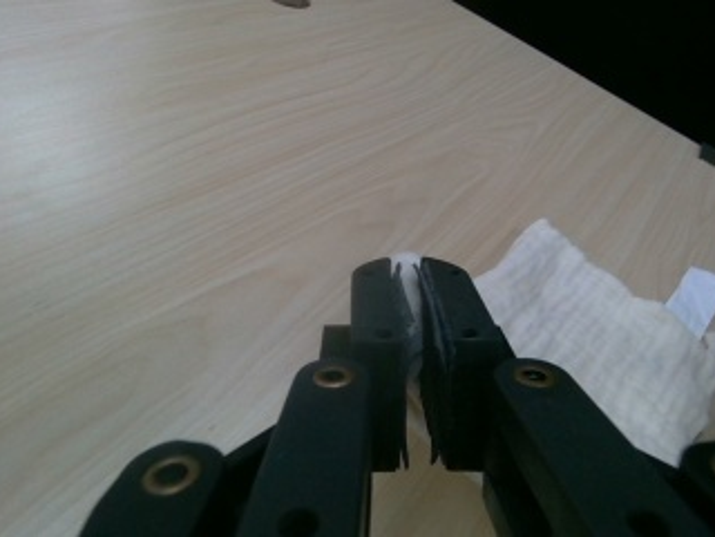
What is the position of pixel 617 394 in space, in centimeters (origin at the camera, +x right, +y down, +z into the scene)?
(13.4, 6.5, 24.7)

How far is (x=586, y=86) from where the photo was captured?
22.12 inches

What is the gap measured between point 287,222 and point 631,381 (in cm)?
20.7

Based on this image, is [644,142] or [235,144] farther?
[644,142]

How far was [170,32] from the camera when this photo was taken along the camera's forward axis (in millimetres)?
385

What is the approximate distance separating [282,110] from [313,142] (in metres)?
0.040

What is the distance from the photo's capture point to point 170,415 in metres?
0.193

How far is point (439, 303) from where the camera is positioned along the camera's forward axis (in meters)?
0.090

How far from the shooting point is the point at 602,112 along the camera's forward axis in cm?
52.2

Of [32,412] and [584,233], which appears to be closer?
[32,412]

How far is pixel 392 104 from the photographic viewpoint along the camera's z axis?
1.332 feet

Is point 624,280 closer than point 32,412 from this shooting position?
No

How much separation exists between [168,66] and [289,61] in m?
0.101

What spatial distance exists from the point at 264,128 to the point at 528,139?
0.786 ft

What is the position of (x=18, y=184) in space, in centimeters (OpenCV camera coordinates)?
(-17.3, -4.3, 24.7)

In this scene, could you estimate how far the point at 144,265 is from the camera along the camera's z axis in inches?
9.28

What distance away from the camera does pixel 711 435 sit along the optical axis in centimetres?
26.3

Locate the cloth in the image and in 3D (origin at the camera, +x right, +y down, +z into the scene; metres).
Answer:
[604, 325], at (0.144, 0.033, 0.280)
